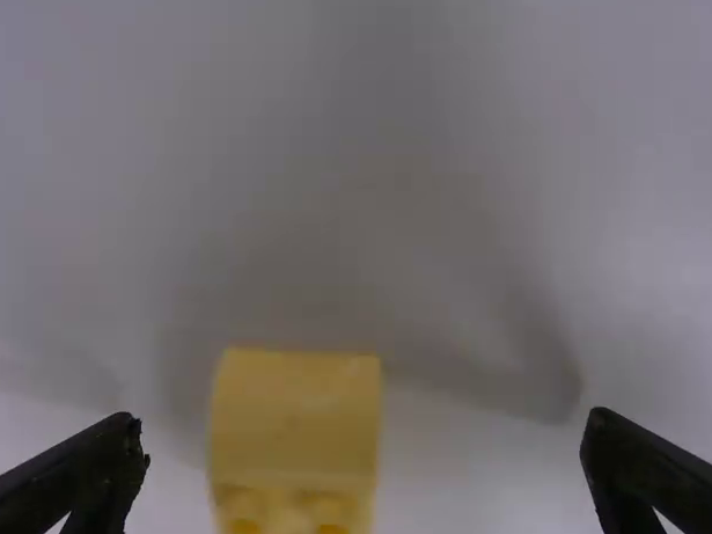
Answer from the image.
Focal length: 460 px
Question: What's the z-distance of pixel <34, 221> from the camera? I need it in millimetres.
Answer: 81 mm

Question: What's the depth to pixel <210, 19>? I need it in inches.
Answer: 2.5 in

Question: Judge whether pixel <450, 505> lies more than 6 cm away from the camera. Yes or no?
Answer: Yes

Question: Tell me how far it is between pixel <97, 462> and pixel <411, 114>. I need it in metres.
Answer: 0.081 m

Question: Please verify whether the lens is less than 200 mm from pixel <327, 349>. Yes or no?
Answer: Yes

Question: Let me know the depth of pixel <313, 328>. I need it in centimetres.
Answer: 9.0 cm

